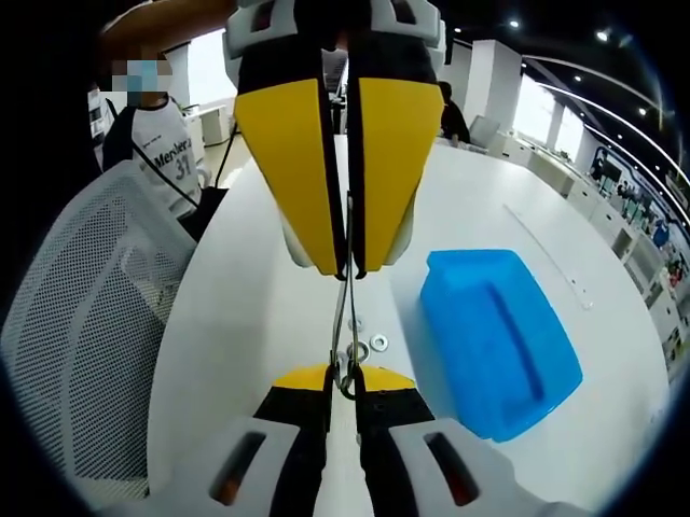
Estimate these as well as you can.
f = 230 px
extra depth of the blue container at x=496, y=334 over the surface at x=291, y=105: 15 cm
extra depth of the surface at x=199, y=149 over the surface at x=499, y=293: 231 cm
extra depth of the surface at x=516, y=144 over the surface at x=340, y=411: 202 cm
distance the surface at x=392, y=325 to the blue container at x=496, y=334: 11 cm
camera range to the surface at x=392, y=325: 20 cm
depth at the surface at x=533, y=319: 17 cm
real distance the surface at x=199, y=149 to the surface at x=499, y=293: 371 cm
line length the surface at x=340, y=411 to the surface at x=291, y=105: 17 cm
